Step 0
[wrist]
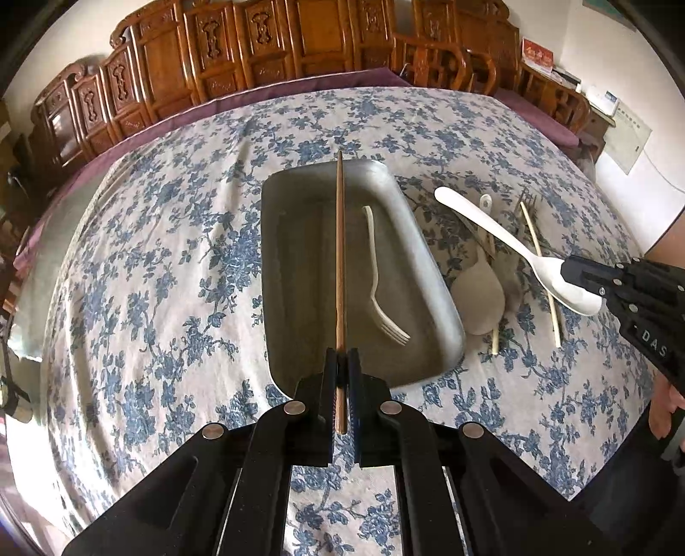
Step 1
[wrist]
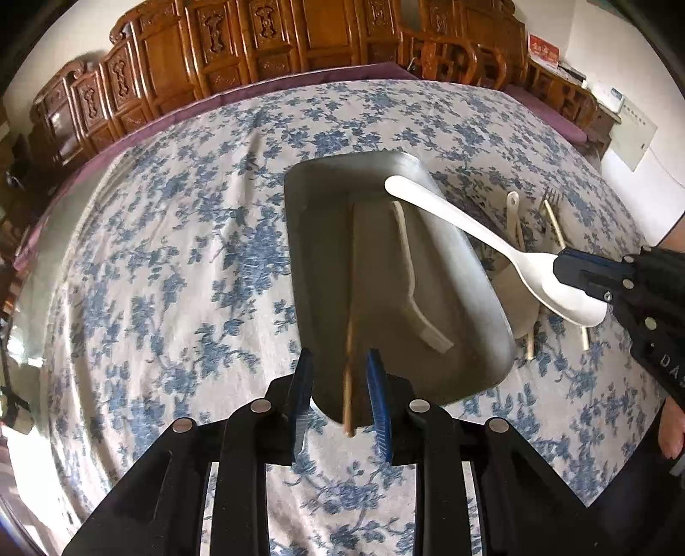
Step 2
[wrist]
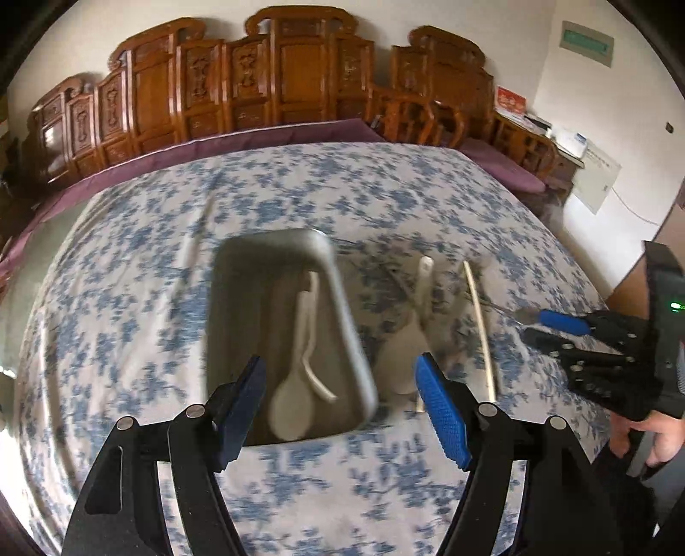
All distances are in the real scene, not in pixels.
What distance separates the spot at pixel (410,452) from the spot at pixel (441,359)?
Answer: 10.2 cm
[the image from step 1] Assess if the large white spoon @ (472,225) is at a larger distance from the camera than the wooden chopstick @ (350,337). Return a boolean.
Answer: false
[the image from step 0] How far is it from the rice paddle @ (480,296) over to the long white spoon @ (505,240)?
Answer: 6.2 cm
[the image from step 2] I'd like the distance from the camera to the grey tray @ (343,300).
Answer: 23.2 cm
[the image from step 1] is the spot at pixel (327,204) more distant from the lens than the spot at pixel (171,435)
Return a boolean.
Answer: true
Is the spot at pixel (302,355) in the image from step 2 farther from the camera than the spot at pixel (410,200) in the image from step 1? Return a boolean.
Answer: true
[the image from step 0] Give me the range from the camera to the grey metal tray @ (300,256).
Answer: 24.8 cm
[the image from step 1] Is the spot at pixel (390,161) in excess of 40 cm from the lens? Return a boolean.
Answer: false
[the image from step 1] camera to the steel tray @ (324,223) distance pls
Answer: 24.4 cm
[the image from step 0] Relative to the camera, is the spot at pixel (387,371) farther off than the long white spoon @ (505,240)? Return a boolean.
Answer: true
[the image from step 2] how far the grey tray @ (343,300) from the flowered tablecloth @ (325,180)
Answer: 31.4 cm
